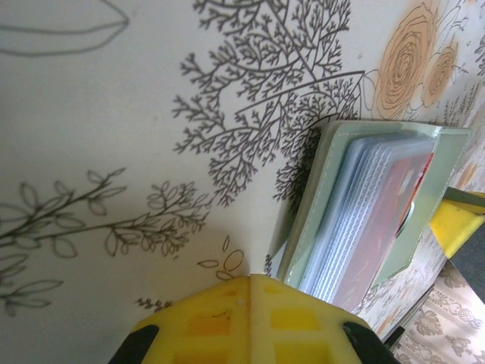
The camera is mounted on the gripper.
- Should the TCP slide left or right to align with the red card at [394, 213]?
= right
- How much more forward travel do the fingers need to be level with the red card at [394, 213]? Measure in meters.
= 0.024
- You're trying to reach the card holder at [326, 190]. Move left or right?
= right
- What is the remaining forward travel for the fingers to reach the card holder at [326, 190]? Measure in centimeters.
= 1.1
